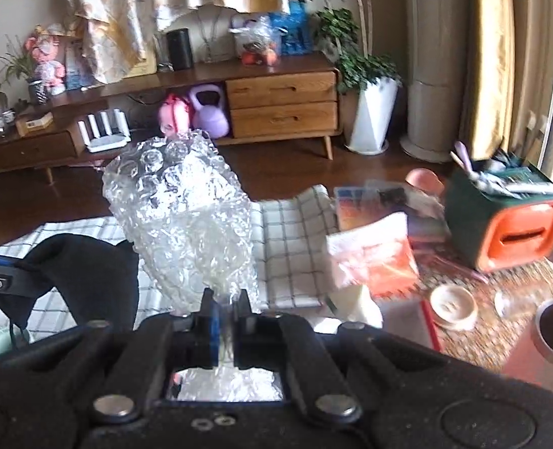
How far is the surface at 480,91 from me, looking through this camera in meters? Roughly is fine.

1.4

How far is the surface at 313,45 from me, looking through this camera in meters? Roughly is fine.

1.8

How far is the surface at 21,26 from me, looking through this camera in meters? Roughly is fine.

1.6

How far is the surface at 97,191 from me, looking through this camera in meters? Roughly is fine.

1.8

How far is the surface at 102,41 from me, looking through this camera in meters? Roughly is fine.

1.6

